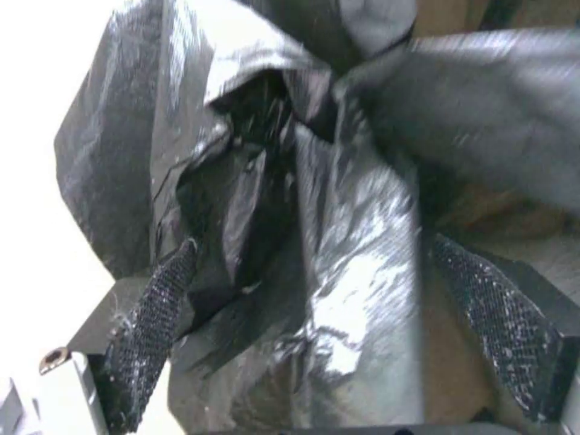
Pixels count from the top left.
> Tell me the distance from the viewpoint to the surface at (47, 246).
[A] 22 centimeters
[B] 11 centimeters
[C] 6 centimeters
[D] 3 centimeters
A
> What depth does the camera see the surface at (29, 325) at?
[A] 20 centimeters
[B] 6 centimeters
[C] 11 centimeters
A
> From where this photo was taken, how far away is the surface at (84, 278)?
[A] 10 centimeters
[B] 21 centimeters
B
